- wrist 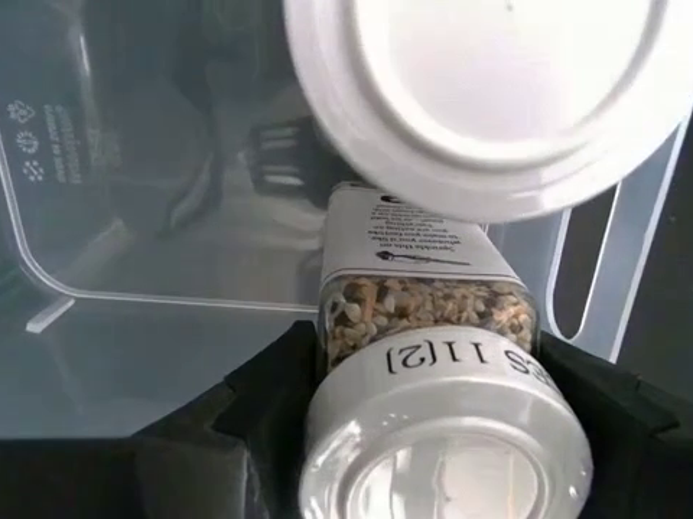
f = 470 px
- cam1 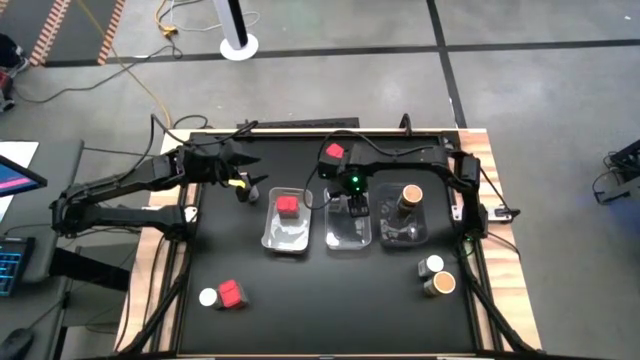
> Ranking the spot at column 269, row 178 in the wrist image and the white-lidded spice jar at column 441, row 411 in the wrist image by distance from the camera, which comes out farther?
the spot at column 269, row 178 in the wrist image
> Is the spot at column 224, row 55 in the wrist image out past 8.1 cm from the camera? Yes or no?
yes
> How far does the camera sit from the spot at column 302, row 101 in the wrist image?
~15.3 cm
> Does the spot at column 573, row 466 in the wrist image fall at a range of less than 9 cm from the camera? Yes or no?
yes
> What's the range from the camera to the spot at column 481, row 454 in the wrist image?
~6.2 cm
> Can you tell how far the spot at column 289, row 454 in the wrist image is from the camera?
~7.9 cm
